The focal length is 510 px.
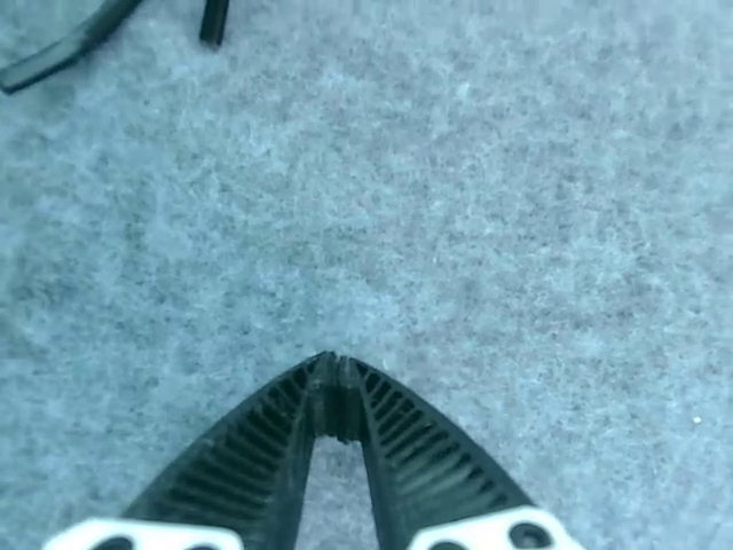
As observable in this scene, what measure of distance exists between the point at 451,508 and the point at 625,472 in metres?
0.074

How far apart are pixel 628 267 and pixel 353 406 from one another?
0.270ft

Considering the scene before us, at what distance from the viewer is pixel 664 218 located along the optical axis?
13.9 cm

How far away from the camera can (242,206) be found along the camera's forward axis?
0.128m

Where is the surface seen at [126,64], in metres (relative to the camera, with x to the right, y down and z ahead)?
(-0.062, -0.052, 0.128)

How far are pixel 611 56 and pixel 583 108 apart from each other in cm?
1.7

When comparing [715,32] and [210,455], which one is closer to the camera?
[210,455]

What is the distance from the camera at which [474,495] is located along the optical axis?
8.4cm

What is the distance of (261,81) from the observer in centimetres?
13.1

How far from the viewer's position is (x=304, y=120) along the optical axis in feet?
0.430

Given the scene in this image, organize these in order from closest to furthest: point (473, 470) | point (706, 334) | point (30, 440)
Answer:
point (473, 470) → point (30, 440) → point (706, 334)

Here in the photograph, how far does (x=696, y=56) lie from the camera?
0.145m

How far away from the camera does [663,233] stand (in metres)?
0.139

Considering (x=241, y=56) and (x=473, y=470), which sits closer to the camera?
(x=473, y=470)

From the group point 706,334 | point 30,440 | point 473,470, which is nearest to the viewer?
point 473,470

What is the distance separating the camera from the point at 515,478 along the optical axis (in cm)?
13.0

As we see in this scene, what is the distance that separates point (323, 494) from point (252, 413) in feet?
0.120

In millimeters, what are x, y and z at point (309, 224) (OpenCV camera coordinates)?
(-18, -13, 129)

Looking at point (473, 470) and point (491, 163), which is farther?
point (491, 163)

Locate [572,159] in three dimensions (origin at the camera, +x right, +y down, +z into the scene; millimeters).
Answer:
(51, -31, 138)

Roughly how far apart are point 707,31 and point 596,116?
4.4cm

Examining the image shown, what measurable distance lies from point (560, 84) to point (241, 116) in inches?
3.34

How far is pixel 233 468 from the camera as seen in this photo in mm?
88
